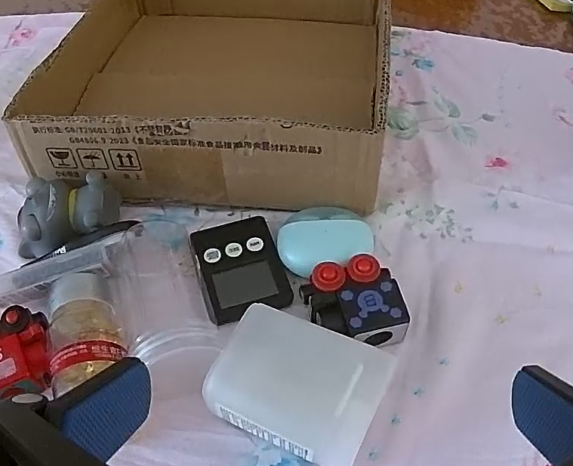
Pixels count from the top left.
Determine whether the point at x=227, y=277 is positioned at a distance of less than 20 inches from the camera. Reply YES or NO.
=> YES
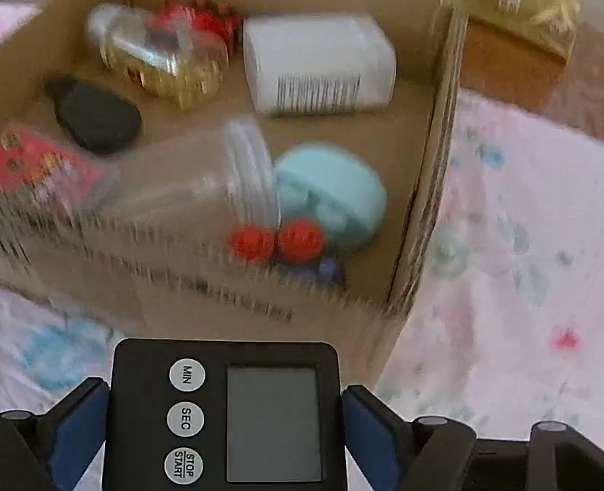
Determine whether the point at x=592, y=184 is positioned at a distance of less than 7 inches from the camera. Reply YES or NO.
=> NO
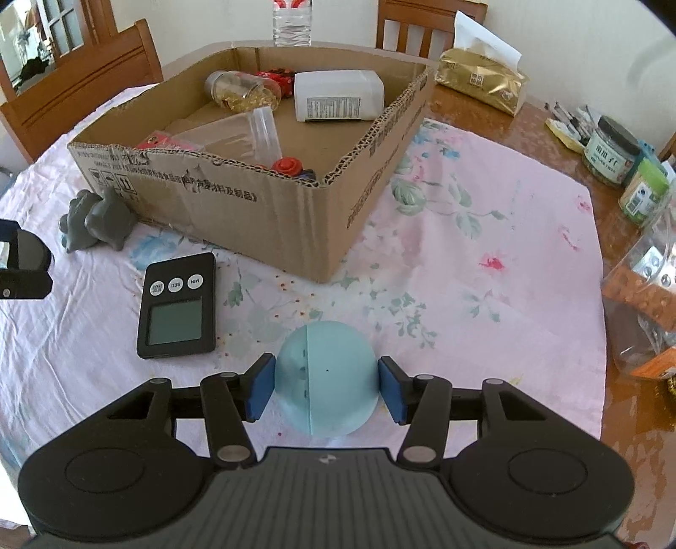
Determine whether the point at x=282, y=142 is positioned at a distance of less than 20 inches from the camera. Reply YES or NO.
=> YES
